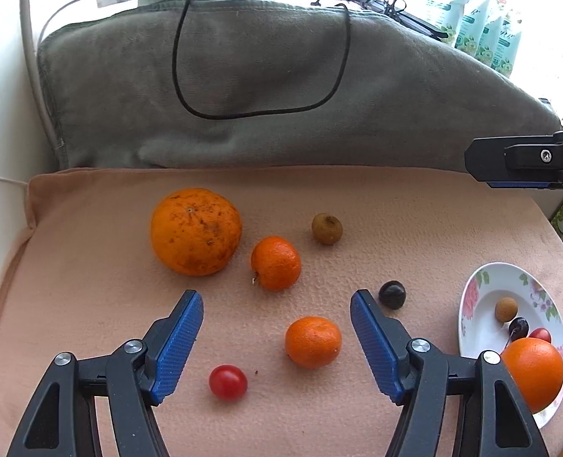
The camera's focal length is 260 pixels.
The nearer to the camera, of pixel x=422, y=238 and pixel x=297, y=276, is pixel x=297, y=276.
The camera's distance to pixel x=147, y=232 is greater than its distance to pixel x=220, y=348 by 6 centimeters.
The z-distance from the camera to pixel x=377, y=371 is 8 centimeters.
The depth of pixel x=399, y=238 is 25 centimeters.
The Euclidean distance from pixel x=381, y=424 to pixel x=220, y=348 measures 13 centimeters.
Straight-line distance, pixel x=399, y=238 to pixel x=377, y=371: 20 centimeters.
